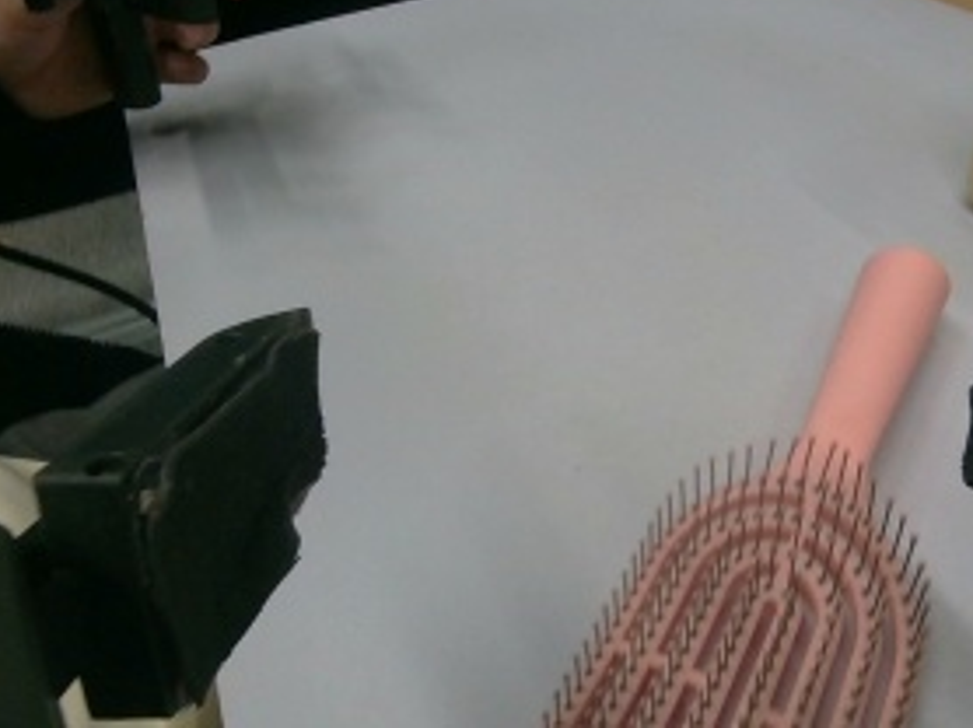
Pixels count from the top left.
Prompt: Which thirds line could the pink hairbrush reach without crossing the centre of the frame: left or right?
Response: right

Prompt: If the wrist turned the camera toward the pink handle, would it be turning right or left?
Response: right

Prompt: If the robot must leave behind whichever item appears nearer the bottom of the photo, which of the pink hairbrush or the pink handle does it take?
Response: the pink handle

Prompt: If a curtain were drawn across the photo starting from the left edge, would the pink handle be hidden before the centre is?
Response: no

Prompt: Measured horizontally, which side edge of the photo is a shorter distance from the pink hairbrush: left or right?
Response: right

